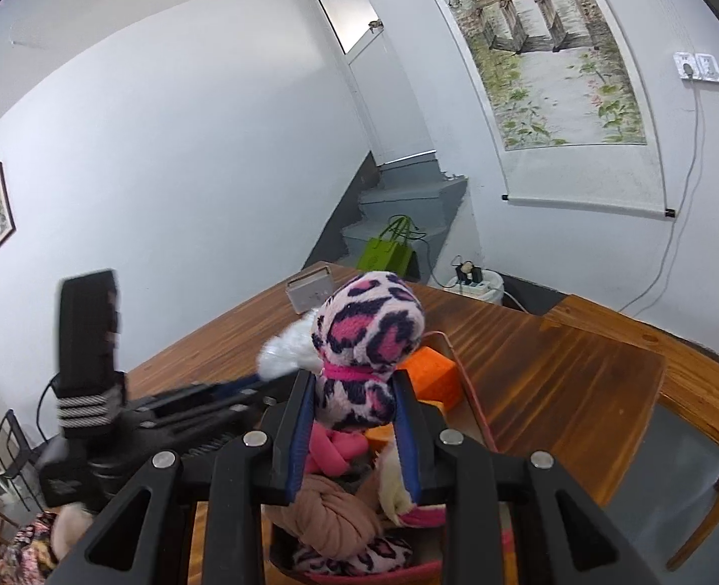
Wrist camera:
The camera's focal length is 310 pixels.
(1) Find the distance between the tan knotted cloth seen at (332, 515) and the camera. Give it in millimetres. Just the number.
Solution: 139
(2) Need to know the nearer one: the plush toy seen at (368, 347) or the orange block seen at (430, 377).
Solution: plush toy
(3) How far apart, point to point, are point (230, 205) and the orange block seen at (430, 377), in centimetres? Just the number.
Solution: 193.3
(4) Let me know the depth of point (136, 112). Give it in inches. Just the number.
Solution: 52.8
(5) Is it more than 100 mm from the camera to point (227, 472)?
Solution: no
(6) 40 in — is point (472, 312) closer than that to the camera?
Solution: yes
